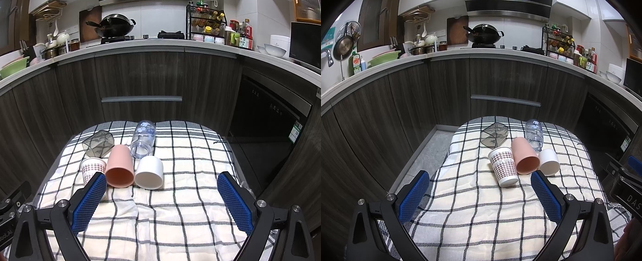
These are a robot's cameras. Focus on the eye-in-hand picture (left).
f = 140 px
**Question:** depth from camera for the houndstooth paper cup at <90, 168>
Measure in meters.
**Answer:** It's roughly 0.310m from the lens.

**Question:** distance from camera to the dishwasher at <266, 122>, in meters?
**Answer:** About 0.590m from the camera.

**Question:** Please compare the smoky square cup at <99, 145> and the white cup at <149, 171> and say which is nearer to the camera.
**Answer:** It looks like the white cup is nearer.

**Question:** What's the depth of the pink cup at <120, 166> in this frame, in meters?
**Answer:** Maybe 0.311m.

**Question:** how far between the pink cup at <120, 166> and the houndstooth paper cup at <90, 168>
Measure in meters.
**Answer:** 0.077m or so.

